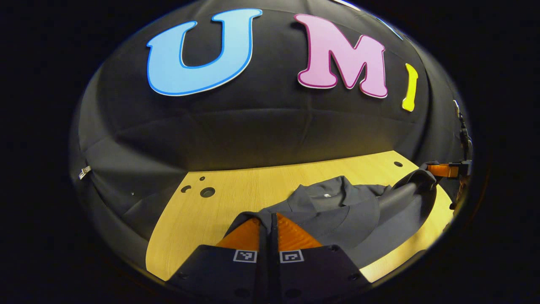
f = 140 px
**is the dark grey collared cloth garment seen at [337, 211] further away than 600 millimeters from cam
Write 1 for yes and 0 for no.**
0

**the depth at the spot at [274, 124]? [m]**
It's about 0.379 meters away.

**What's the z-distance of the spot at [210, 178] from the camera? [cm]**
46.7 centimeters, roughly.

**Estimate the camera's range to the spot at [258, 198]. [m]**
Roughly 0.375 meters.

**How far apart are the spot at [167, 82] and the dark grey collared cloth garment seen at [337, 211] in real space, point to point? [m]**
Looks like 0.579 meters.

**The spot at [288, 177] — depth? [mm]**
About 461 millimeters.

